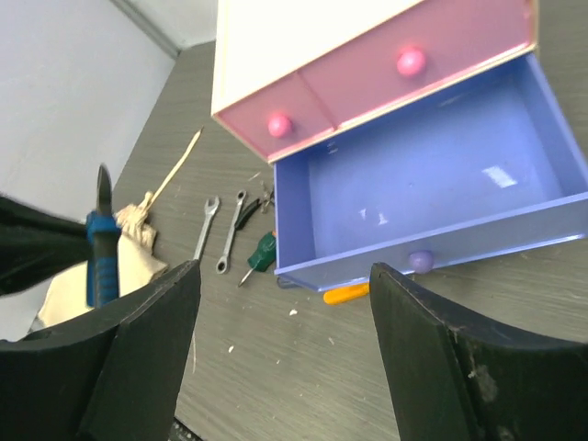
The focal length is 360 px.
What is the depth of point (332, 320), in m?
0.429
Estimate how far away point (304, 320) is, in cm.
44.8
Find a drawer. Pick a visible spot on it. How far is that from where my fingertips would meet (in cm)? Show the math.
Where the fingertips would meet: at (283, 267), depth ≈ 14.9 cm
Drawer: at (470, 174), depth ≈ 31.7 cm
Forward = object depth - fingertip depth = 31.7 - 14.9 = 16.8 cm
Right of the fingertips ≈ 16.3 cm
Down from the fingertips ≈ -6.3 cm
Straight-line distance = sqrt(forward^2 + right^2 + down^2) = sqrt(16.8^2 + 16.3^2 + (-6.3)^2) = 24.2 cm
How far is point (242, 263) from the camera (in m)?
0.539
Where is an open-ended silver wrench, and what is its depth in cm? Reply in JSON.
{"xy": [223, 262], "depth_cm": 55.5}
